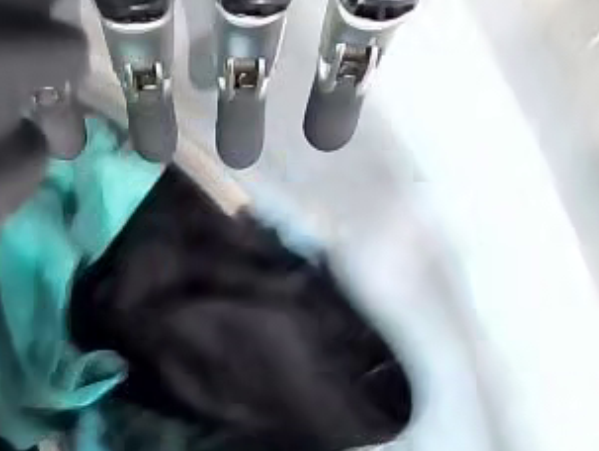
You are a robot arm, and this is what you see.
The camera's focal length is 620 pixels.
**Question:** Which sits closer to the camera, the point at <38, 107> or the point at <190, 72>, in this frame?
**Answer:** Closer: the point at <38, 107>

